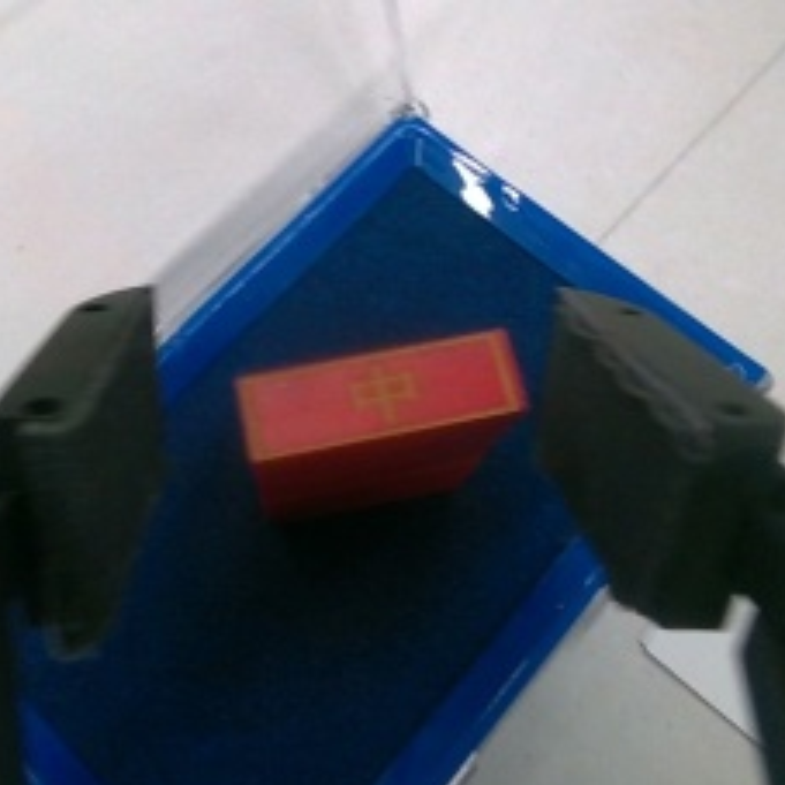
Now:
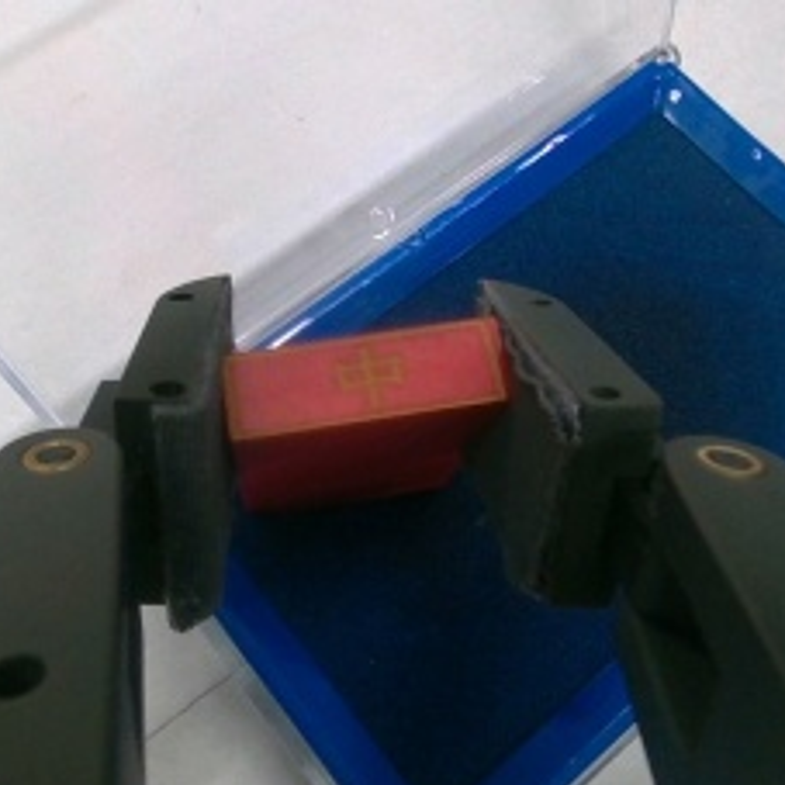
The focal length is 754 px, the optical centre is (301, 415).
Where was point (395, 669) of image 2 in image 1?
out of view
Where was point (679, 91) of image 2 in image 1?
[431, 145]
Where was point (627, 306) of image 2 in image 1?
hidden
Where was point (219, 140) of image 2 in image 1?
out of view
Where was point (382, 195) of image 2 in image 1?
[164, 283]
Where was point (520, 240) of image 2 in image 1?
[287, 320]
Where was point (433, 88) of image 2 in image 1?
[208, 164]
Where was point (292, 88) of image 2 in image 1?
[66, 185]
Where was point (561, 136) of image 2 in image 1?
[316, 209]
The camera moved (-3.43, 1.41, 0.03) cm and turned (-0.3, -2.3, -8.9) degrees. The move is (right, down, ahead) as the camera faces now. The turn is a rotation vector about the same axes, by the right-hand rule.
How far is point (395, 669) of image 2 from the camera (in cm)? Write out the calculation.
Match in image 1: out of view, so can't triangulate
Depth by eye: about 11.4 cm
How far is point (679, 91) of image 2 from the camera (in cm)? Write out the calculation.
Match in image 1: (431, 145)
Lens distortion: small
Without the rotation = (431, 145) rotated by (0.3, 2.3, 8.9) degrees = (504, 164)
Disparity in x = 504 - 679 = -175 px
Pixels from centre = 504 - 301 = 203 px
Depth = (focal length * move right - pixels from centre * move ahead) / disparity = (754 * (-3.43) - 203 * 0.03) / (-175) = (-2586.22 - 6.09) / (-175) = -2592.31 / (-175) = 14.8 cm
